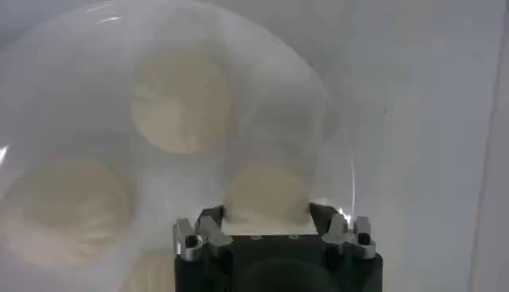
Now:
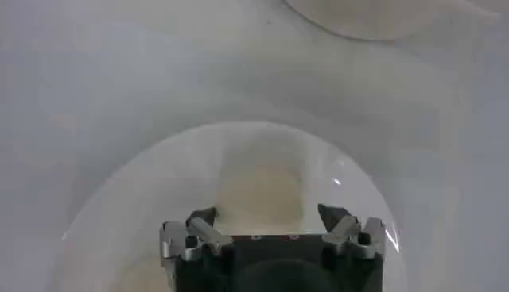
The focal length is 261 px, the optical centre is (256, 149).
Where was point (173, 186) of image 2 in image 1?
[76, 80]
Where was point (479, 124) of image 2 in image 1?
[446, 12]
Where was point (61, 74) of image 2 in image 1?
out of view
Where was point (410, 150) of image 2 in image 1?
[364, 42]
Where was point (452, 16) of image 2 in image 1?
out of view
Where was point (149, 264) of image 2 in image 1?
[61, 170]
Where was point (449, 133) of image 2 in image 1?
[411, 24]
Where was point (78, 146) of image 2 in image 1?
out of view
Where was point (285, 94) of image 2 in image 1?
out of view
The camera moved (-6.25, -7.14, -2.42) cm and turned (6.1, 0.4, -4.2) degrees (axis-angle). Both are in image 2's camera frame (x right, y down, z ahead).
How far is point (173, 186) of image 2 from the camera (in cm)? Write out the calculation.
In image 1: (76, 80)
Lens distortion: small
Without the rotation = (76, 80) rotated by (-6.1, -0.4, 4.2) degrees = (82, 96)
Shift in x = 82 - 173 = -91 px
Pixels from centre = 82 - 256 = -174 px
Depth = (focal length * move right - pixels from centre * move ahead) / shift = (261 * (-6.25) - (-174) * (-2.42)) / (-91) = (-1631.25 - 421.08) / (-91) = -2052.33 / (-91) = 22.6 cm
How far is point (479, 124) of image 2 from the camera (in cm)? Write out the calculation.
In image 1: (446, 12)
Lens distortion: small
Without the rotation = (446, 12) rotated by (-6.1, -0.4, 4.2) degrees = (443, 59)
Shift in y = 59 - 124 = -65 px
Pixels from centre = 59 - 149 = -90 px
Depth = (focal length * move down - pixels from centre * move ahead) / shift = (261 * (-7.14) - (-90) * (-2.42)) / (-65) = (-1863.54 - 217.8) / (-65) = -2081.34 / (-65) = 32.0 cm
